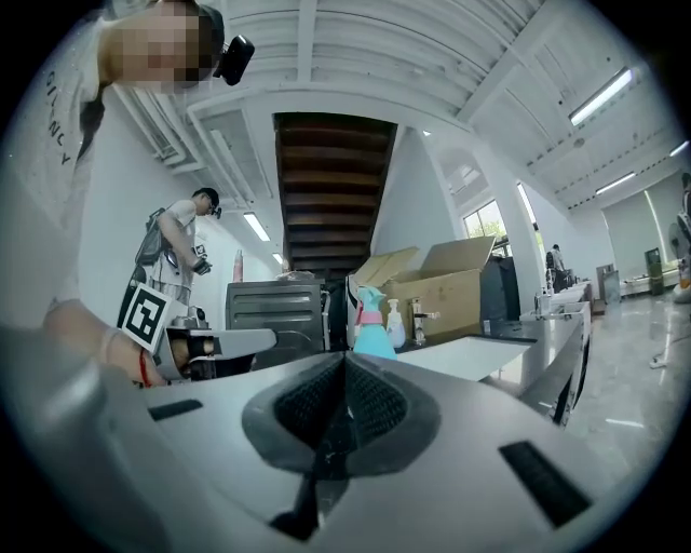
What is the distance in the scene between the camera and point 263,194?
2.27 meters

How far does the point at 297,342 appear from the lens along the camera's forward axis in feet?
2.44

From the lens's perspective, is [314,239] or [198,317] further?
[314,239]

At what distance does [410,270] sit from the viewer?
119.3 centimetres

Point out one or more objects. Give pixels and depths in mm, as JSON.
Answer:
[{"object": "pink collar", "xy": [369, 314], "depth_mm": 225}]

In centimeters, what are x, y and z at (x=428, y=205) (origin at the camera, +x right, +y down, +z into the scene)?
(72.1, -59.8, 126.8)

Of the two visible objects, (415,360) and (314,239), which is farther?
(314,239)

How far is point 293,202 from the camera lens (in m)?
1.78

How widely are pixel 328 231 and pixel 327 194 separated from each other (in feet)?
1.73

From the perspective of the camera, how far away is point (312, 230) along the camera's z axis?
220.6cm

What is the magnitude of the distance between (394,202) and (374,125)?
89.7 cm

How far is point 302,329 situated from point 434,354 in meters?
0.58

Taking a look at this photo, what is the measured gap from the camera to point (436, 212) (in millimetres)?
1179

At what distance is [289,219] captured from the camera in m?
1.96

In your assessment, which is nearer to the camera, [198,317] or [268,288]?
[198,317]

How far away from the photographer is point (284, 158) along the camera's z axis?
1420 millimetres

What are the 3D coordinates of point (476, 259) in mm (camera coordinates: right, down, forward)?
(726, -81, 756)

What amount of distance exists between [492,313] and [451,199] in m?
1.00
